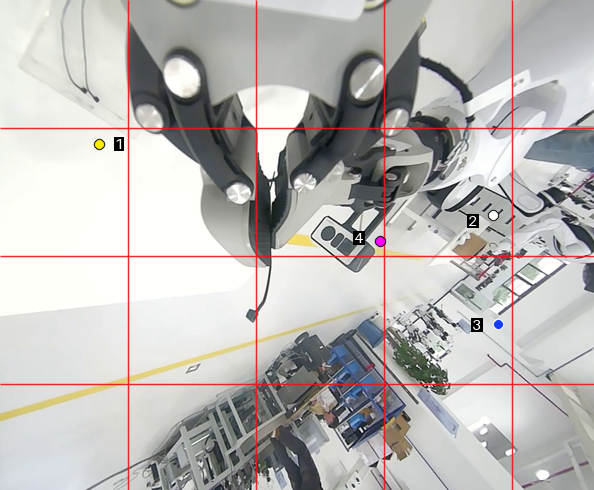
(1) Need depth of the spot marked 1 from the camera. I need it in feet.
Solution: About 0.8 feet
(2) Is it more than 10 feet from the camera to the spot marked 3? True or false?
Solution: True
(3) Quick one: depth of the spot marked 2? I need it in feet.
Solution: About 9.7 feet
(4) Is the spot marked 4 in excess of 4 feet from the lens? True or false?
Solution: True
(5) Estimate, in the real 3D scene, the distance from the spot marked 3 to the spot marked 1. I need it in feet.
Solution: About 25.1 feet
